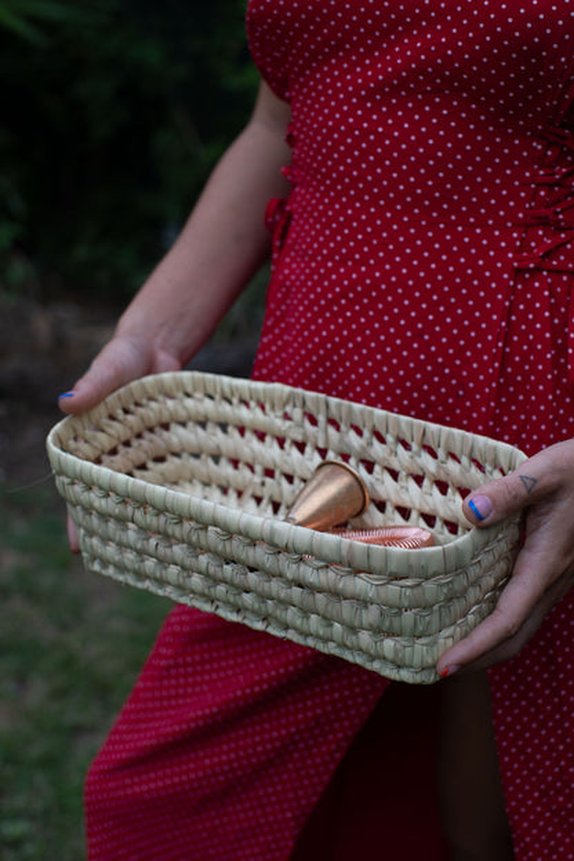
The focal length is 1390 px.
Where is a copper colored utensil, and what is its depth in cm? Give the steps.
Position in the image: (329, 497)
Endpoints: (289, 522), (360, 478)
Size in the image = √((360 - 289)² + (522 - 478)²) = 84 px
Real size ≈ 5.4 cm
Distance = focal length · real size / size in the image = 1390 · 5.4 / 84 = 89.4 cm
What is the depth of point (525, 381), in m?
0.85
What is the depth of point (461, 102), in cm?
84.3
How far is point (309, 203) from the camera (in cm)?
92.3
